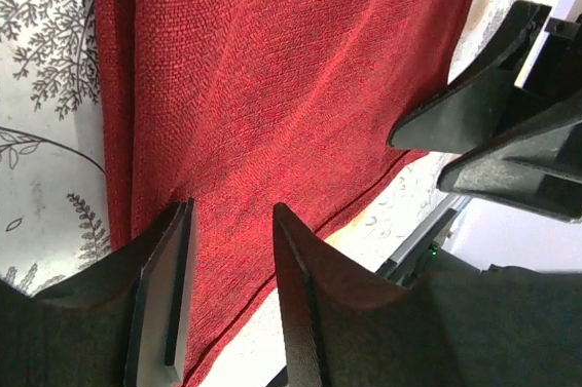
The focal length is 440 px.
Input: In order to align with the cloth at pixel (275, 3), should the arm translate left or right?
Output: Right.
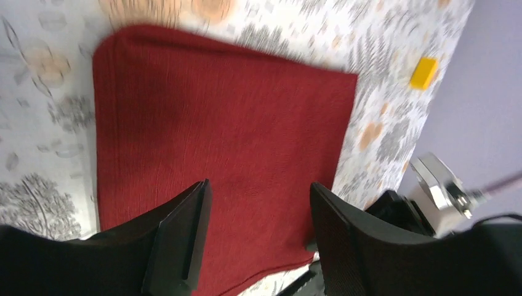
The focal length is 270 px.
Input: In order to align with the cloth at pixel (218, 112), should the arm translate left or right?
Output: Left.
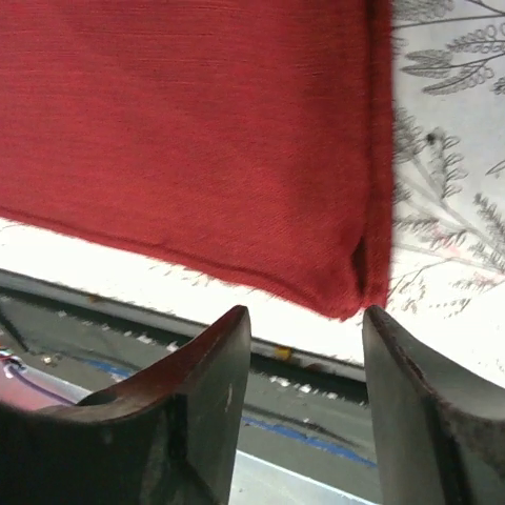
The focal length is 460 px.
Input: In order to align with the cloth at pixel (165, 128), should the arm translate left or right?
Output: Left.
